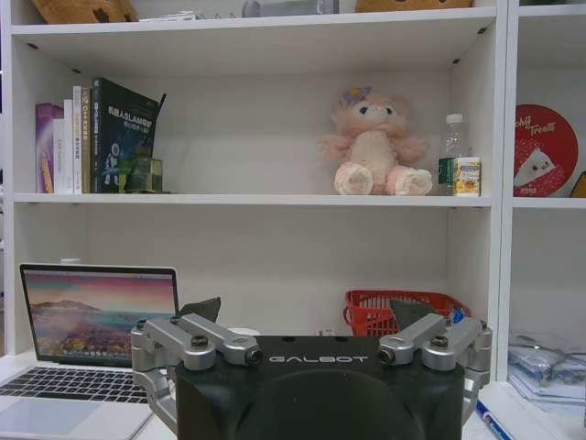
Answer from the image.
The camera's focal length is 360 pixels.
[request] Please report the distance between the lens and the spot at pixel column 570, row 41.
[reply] Depth: 733 mm.
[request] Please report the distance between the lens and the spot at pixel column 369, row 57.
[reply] Depth: 814 mm.
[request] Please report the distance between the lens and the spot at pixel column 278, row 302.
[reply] Depth: 939 mm.
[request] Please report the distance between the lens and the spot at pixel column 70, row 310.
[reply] Depth: 666 mm.
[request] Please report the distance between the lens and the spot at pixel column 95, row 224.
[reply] Depth: 986 mm.
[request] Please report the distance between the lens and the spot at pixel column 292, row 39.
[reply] Depth: 739 mm.
